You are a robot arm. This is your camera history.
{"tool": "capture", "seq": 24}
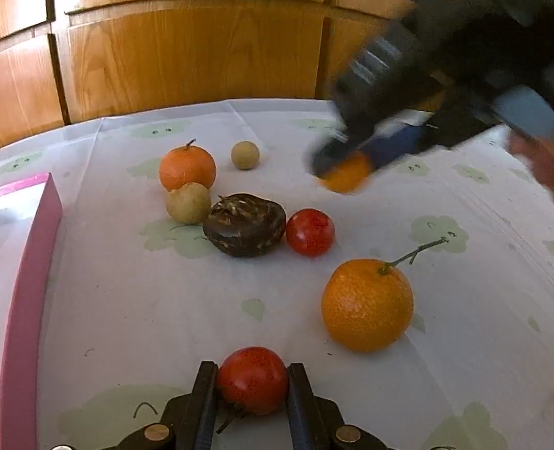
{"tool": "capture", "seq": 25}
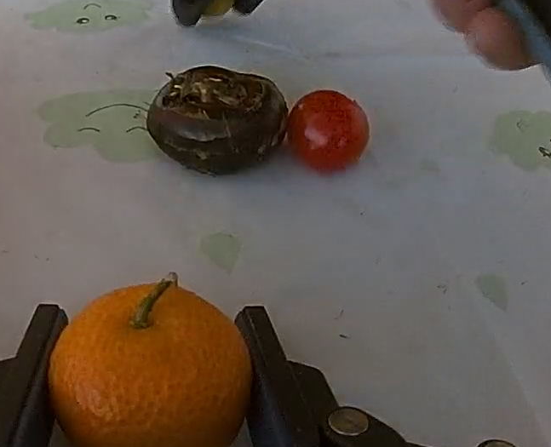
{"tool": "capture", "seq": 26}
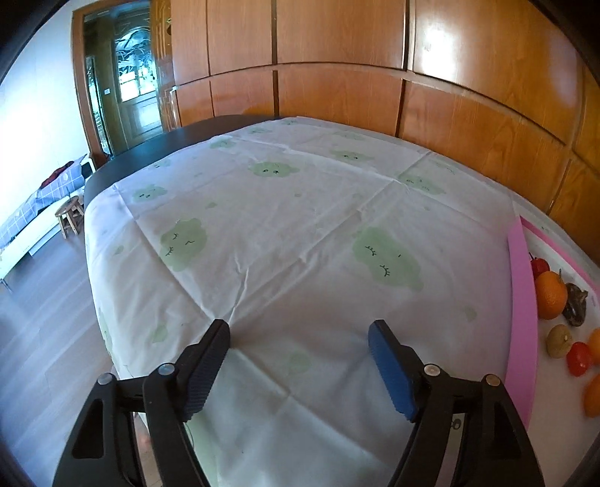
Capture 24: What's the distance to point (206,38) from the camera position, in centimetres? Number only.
38.4
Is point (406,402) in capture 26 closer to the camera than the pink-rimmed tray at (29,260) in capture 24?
yes
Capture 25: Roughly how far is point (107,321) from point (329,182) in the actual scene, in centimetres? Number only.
10.2
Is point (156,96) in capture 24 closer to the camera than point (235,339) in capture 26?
no
